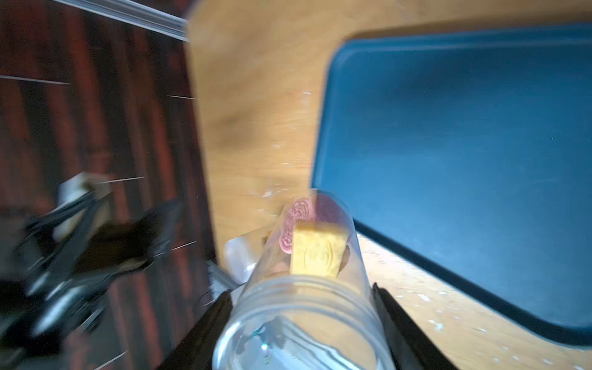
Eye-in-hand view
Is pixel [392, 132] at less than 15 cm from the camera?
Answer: no
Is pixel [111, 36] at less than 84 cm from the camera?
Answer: yes
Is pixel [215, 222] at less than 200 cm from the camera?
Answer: yes
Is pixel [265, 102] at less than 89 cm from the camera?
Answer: yes
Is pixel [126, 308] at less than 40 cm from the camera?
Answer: no
